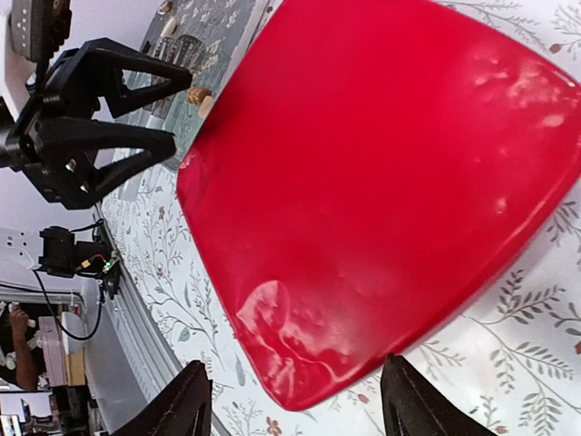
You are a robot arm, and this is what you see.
What's the forward offset of the chocolate seen at (197, 95) from the fingertips along the tool axis, in m? Leave out the unit. Answer: 0.276
Shift needed to aim at the chocolate seen at (197, 95), excluding any forward motion, in m? Leave out the unit. Positive means right and up. Answer: -0.104, 0.074
